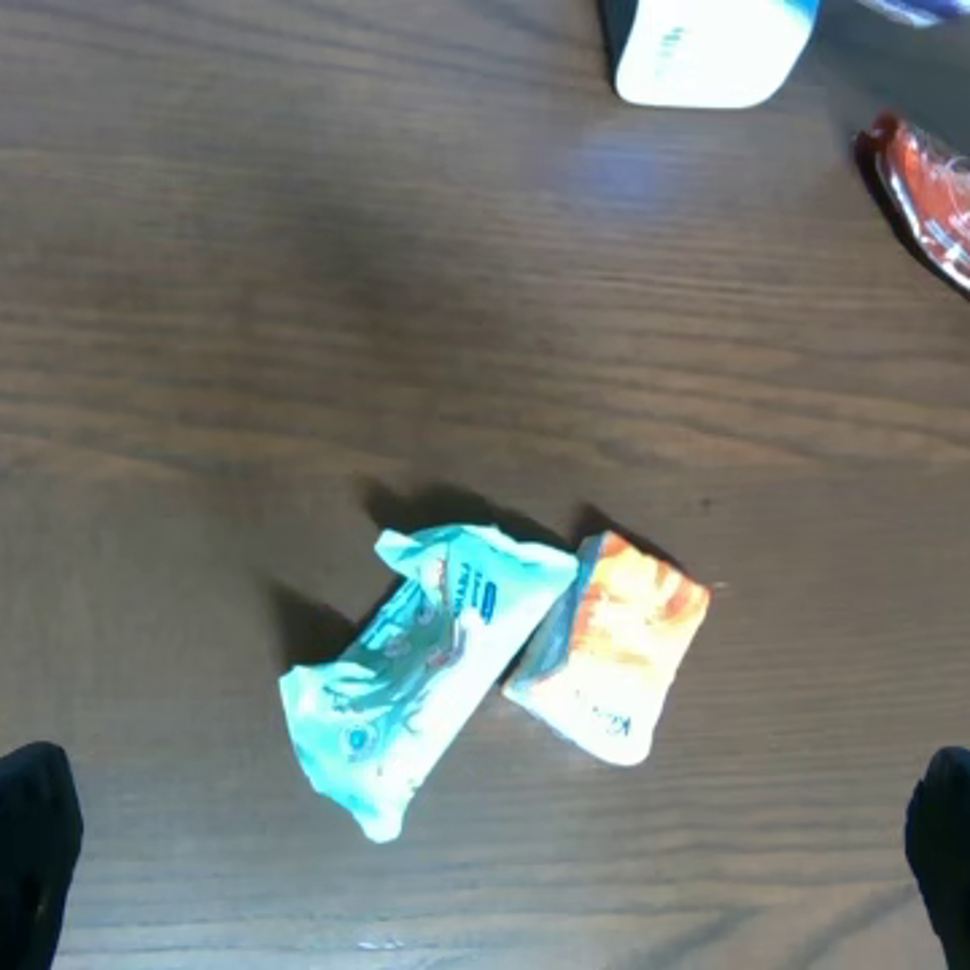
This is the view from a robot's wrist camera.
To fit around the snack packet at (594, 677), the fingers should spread 0.051 meters.
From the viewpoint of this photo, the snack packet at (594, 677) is 0.317 meters away.
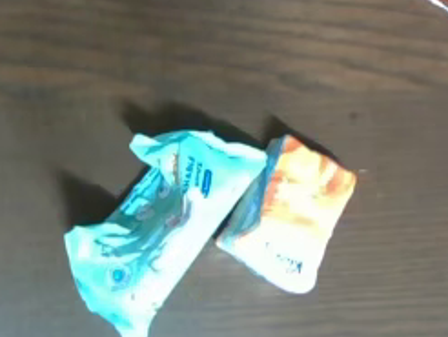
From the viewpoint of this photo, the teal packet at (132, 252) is 0.296 meters away.
